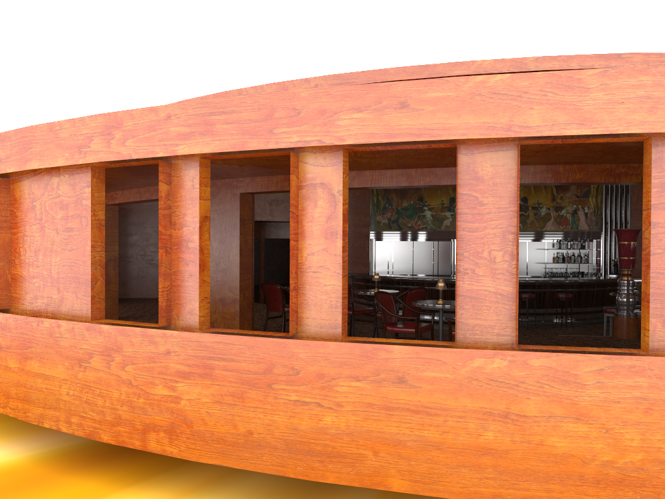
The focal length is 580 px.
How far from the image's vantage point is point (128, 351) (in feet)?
16.6

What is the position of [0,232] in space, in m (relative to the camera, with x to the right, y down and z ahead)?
(-3.63, -0.28, 6.30)

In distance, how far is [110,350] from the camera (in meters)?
5.15

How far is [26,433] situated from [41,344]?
183 cm

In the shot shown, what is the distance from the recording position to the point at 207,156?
194 inches

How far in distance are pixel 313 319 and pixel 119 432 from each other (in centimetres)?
211

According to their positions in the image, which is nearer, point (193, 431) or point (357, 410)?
point (357, 410)

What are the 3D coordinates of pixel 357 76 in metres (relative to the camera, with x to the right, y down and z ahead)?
(0.31, -2.23, 7.11)

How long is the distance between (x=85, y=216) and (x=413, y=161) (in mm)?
3405

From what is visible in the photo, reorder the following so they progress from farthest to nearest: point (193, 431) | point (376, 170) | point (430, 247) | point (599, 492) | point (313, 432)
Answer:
point (430, 247) → point (376, 170) → point (193, 431) → point (313, 432) → point (599, 492)

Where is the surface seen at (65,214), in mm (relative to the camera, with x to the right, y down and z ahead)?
(-2686, -436, 5787)

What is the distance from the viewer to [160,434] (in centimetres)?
490

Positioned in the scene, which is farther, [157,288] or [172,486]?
[157,288]

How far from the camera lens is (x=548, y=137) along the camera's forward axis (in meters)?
4.09

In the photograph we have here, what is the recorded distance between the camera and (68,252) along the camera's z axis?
5763mm

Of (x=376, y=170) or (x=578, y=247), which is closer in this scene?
(x=376, y=170)

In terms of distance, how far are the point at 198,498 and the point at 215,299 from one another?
3399 millimetres

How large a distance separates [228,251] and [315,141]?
12.8ft

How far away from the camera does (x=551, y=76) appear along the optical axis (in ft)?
12.7

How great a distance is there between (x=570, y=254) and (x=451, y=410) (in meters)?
13.2

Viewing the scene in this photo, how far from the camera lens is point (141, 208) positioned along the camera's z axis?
14944mm

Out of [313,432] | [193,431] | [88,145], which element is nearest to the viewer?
[313,432]

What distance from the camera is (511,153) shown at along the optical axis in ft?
13.6
